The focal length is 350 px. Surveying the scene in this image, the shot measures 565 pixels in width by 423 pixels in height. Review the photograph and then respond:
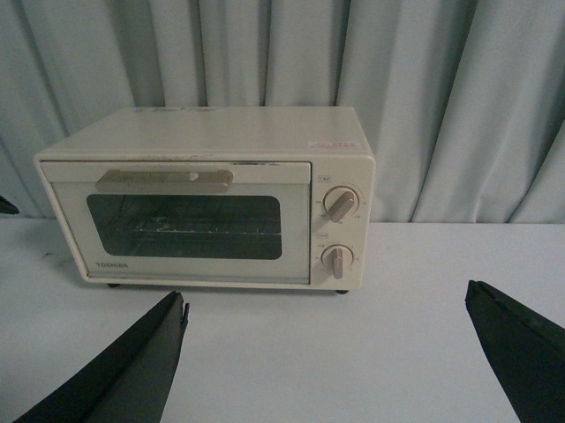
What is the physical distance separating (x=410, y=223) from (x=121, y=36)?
537 mm

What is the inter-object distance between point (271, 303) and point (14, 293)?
353 mm

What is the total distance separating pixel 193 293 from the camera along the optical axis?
475mm

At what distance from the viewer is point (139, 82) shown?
51.2 cm

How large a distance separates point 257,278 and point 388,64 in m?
0.33

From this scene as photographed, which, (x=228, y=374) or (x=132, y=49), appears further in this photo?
(x=132, y=49)

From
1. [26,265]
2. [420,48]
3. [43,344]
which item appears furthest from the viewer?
[26,265]

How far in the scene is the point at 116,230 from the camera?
41.9cm

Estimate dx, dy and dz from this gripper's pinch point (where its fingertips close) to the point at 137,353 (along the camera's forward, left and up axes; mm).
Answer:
(-27, 39, -7)

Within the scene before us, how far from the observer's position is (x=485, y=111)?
49.2 centimetres

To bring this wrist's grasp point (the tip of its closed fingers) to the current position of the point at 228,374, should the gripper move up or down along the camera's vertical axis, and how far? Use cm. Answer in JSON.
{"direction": "down", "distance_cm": 14.6}

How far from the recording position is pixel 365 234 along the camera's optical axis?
1.276 ft

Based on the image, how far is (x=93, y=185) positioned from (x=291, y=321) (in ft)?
0.91

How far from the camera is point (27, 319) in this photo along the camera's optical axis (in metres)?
0.44

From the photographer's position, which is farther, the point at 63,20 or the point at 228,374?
the point at 63,20

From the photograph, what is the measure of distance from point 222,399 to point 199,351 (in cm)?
6.7

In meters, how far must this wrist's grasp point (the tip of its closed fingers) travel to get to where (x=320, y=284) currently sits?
0.34

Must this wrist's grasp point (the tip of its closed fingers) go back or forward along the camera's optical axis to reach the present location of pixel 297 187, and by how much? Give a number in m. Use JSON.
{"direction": "forward", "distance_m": 0.265}

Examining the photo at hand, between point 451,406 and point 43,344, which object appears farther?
point 43,344

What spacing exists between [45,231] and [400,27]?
25.41 inches

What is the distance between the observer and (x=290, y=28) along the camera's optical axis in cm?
45.6

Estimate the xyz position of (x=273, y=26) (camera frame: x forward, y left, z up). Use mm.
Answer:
(452, 13, 245)

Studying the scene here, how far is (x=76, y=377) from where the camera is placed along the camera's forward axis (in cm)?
6.8

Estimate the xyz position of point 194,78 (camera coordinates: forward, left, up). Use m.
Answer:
(0.501, 0.126, 0.197)

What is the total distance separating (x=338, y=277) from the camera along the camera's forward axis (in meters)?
0.40

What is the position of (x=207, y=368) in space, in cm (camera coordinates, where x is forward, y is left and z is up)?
(37.7, 8.1, -16.5)

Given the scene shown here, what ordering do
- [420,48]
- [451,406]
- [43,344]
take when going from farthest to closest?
[420,48]
[43,344]
[451,406]
